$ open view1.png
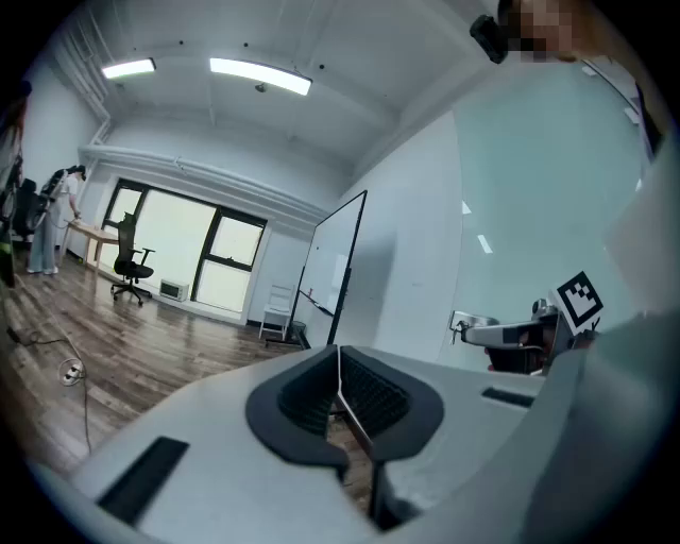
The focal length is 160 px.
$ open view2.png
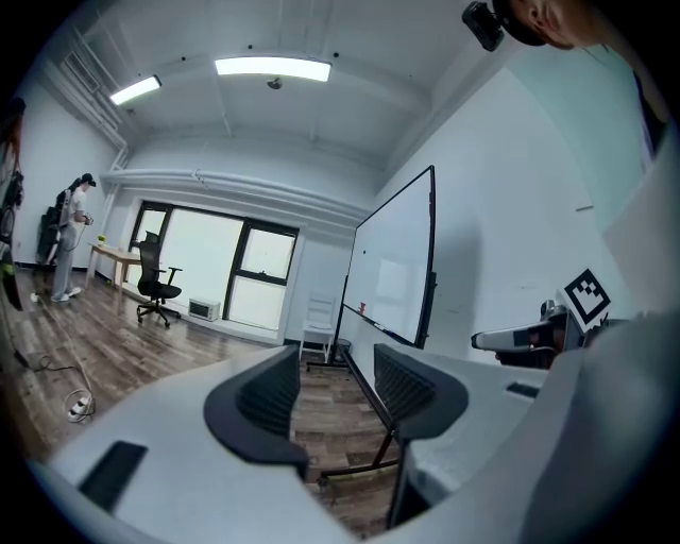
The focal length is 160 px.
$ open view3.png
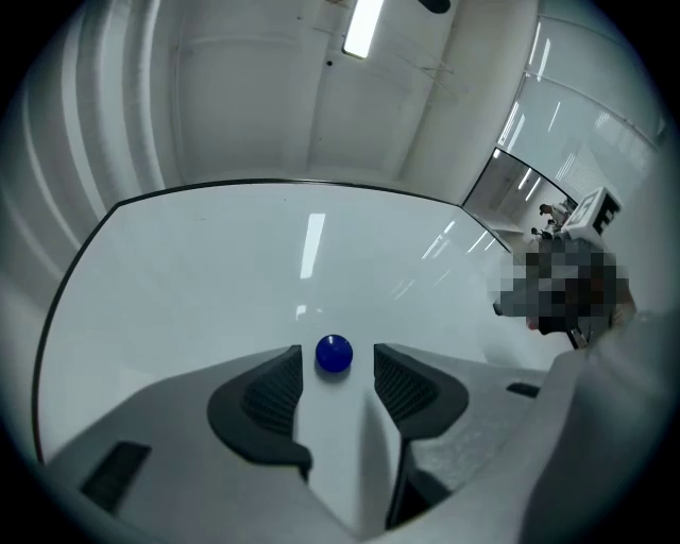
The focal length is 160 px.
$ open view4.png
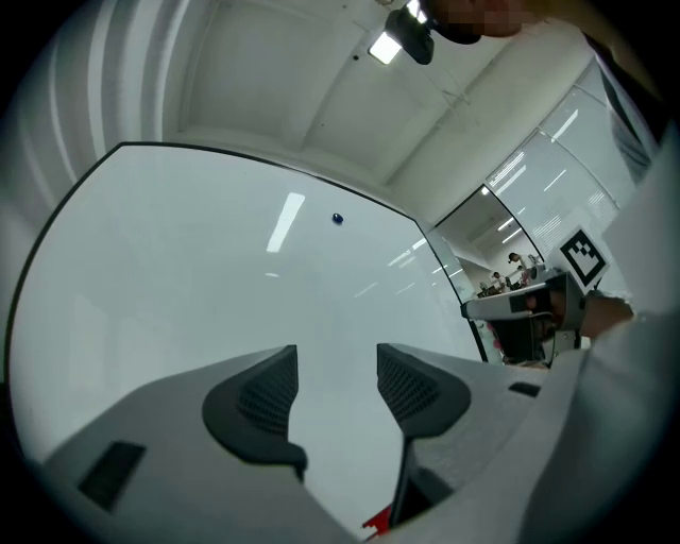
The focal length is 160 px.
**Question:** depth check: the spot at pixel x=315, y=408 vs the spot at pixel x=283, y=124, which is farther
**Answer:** The spot at pixel x=283, y=124.

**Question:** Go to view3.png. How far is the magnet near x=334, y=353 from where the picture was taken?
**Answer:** 0.11 m.

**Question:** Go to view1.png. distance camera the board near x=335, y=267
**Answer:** 1.24 m.

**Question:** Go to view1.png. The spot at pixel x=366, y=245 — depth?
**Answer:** 1.51 m.

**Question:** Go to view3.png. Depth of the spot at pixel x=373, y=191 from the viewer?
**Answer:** 0.41 m.

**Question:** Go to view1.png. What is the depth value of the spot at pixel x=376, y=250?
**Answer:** 1.34 m.

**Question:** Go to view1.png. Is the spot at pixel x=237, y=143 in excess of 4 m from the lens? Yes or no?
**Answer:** No.

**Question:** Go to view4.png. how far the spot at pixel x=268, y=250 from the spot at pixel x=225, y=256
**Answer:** 0.07 m.

